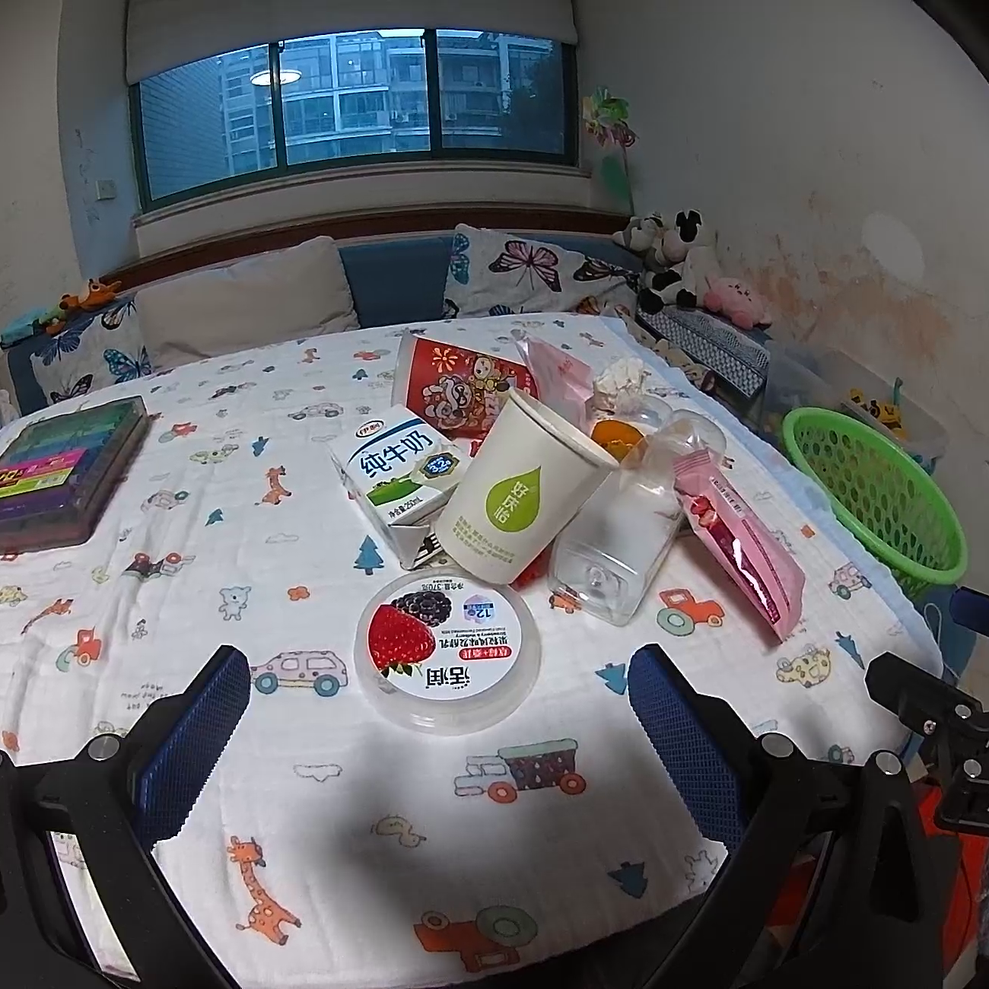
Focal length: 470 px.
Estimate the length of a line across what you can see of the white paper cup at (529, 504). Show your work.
Physical size: about 5.3 cm
Edges: (471, 462), (561, 528)
Size in pixels = sqrt((561 - 471)^2 + (528 - 462)^2) = 112 px
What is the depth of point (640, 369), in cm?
38.8
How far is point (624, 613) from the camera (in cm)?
23.0
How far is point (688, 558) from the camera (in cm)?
27.1
